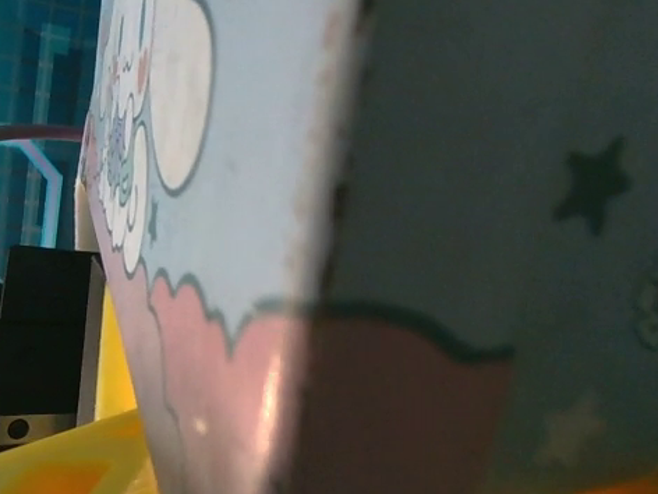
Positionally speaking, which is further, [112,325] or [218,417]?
[112,325]

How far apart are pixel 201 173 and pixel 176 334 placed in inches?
0.78

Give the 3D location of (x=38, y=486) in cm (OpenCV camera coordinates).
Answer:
(-3.8, 3.1, 7.0)

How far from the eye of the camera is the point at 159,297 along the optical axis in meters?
0.072

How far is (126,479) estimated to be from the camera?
0.220 ft

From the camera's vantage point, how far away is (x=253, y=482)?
4.7 centimetres

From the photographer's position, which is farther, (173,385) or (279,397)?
(173,385)

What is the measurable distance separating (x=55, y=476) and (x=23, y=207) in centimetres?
74.7

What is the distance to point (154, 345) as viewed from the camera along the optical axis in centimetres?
7.4

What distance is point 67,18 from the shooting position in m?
0.672

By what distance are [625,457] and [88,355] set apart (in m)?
0.139

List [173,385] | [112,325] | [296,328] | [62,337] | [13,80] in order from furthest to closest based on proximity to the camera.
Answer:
[13,80], [62,337], [112,325], [173,385], [296,328]

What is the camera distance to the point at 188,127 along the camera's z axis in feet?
0.213

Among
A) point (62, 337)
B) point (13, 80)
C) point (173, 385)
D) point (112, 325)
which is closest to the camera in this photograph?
point (173, 385)

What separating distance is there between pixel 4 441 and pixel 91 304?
58 mm

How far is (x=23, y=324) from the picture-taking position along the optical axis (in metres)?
0.172

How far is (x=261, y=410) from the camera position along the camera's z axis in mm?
47

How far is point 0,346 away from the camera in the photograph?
0.556ft

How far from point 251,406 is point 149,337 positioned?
0.107 feet

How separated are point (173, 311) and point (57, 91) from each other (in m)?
0.739

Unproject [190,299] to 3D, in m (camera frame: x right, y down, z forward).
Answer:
(-0.016, 0.006, 0.062)

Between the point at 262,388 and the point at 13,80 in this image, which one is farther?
the point at 13,80

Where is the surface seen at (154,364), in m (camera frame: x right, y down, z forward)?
(-0.024, 0.016, 0.073)
